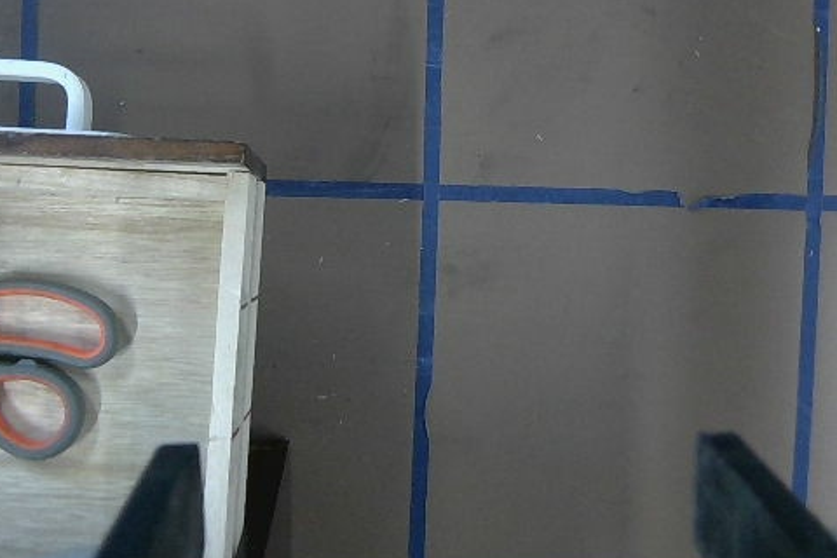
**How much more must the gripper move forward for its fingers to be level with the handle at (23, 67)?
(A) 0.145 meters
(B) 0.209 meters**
B

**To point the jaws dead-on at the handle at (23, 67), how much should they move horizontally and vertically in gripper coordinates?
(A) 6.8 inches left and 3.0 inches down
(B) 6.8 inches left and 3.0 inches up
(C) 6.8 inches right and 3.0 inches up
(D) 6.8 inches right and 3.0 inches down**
B

